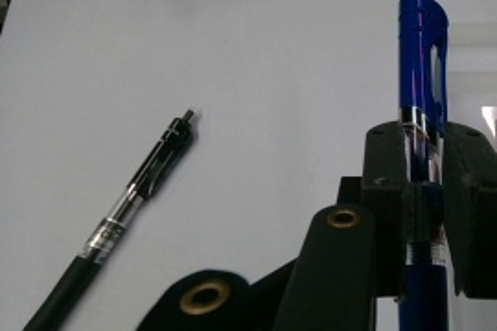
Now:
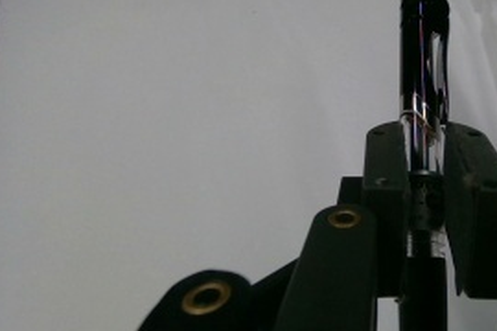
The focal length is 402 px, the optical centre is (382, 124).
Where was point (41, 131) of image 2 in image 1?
[24, 129]
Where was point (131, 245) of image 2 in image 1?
[84, 238]
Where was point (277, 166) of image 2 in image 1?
[221, 180]
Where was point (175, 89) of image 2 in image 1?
[146, 103]
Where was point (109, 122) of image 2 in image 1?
[84, 127]
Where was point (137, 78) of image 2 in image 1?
[115, 90]
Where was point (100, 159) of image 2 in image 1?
[71, 159]
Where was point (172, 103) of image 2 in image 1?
[141, 116]
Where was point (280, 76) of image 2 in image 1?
[239, 100]
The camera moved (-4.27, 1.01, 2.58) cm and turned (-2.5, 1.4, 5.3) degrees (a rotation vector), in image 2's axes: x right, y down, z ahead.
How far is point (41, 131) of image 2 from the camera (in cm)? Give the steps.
Same point in image 1: (24, 129)
Lens distortion: small
With the camera's turn undone = (24, 129) rotated by (2.5, -1.4, -5.3) degrees = (8, 146)
Parallax in x = 8 - 41 = -33 px
Pixels from centre = 8 - 382 = -374 px
Depth = (focal length · move right - pixels from centre · move ahead) / parallax = (402 · (-4.27) - (-374) · 2.58) / (-33) = (-1716.54 - (-964.92)) / (-33) = -751.62 / (-33) = 22.8 cm
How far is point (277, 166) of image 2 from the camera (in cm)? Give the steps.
Same point in image 1: (221, 180)
Lens distortion: small
With the camera's turn undone = (221, 180) rotated by (2.5, -1.4, -5.3) degrees = (216, 178)
Parallax in x = 216 - 277 = -61 px
Pixels from centre = 216 - 382 = -166 px
Depth = (focal length · move right - pixels from centre · move ahead) / parallax = (402 · (-4.27) - (-166) · 2.58) / (-61) = (-1716.54 - (-428.28)) / (-61) = -1288.26 / (-61) = 21.1 cm
